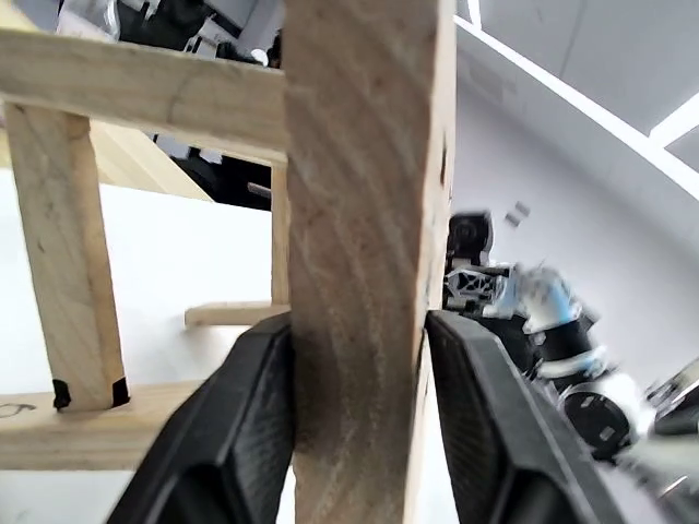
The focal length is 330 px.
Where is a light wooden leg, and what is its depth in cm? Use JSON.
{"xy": [130, 87], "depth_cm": 9.0}
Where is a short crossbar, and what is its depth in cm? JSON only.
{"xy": [55, 250], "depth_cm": 10.8}
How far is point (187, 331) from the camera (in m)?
0.332
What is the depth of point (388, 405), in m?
0.076
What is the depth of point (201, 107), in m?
0.090
